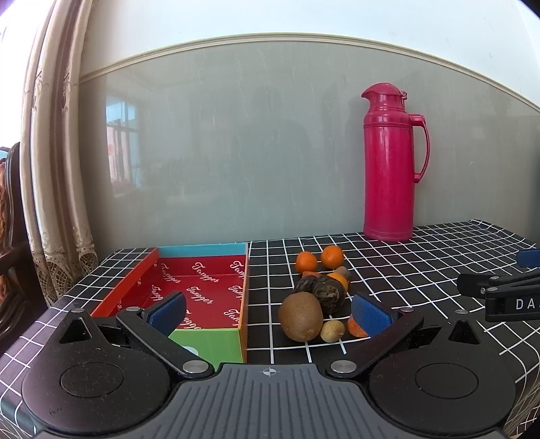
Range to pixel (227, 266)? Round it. 17 inches
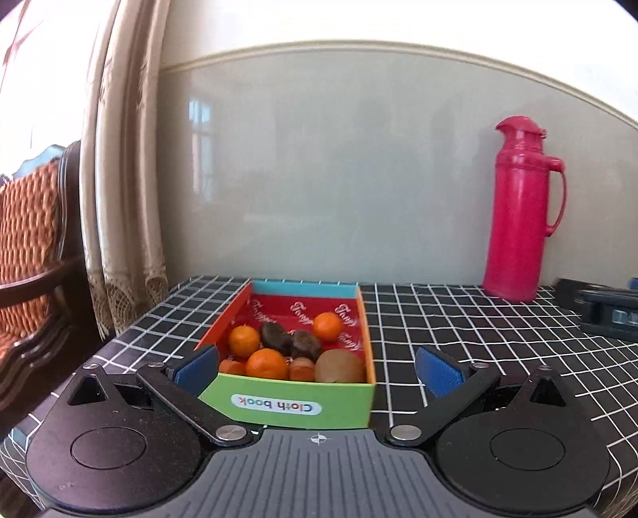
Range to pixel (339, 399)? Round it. 9 inches
